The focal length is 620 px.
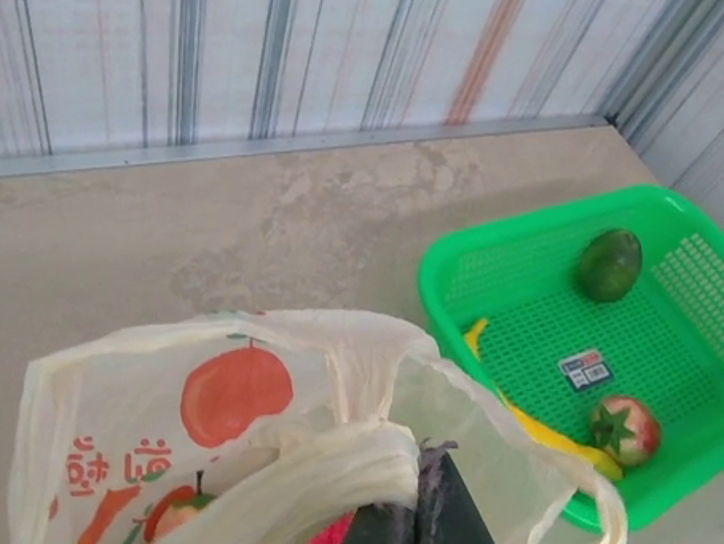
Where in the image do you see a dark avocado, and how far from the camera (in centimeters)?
[608, 264], 61.4 centimeters

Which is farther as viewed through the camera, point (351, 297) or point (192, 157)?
point (192, 157)

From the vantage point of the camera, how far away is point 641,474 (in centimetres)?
50.0

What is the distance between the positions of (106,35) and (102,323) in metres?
0.25

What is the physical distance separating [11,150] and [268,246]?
256 millimetres

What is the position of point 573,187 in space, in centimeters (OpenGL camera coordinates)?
(27.0, 10.8, -77.6)

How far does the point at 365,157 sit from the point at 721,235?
1.288 feet

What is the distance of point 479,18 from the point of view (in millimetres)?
689

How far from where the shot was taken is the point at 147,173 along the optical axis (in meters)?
0.61

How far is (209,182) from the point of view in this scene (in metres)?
0.62

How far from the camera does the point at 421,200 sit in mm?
686

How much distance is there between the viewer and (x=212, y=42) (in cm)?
58.9

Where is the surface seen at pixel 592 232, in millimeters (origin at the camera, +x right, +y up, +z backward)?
(237, 41, -623)

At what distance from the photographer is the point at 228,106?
2.154 feet

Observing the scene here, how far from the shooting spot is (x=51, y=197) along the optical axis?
0.57 m

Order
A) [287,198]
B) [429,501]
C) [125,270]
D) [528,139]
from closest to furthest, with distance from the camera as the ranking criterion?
[429,501]
[125,270]
[287,198]
[528,139]

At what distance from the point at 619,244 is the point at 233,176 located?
0.40m

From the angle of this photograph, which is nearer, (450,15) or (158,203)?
(158,203)
